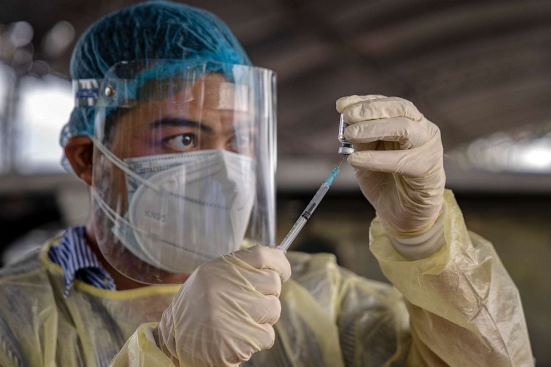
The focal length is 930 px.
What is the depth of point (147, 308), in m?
0.923
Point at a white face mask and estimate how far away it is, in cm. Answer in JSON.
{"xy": [184, 206], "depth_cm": 89.4}
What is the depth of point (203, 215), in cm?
89.8
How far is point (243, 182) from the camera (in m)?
0.923
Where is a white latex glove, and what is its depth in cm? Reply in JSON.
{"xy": [395, 161], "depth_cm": 81.3}
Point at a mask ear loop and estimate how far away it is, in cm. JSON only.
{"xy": [123, 165], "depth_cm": 90.6}
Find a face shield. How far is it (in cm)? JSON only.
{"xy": [182, 164], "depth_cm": 89.9}
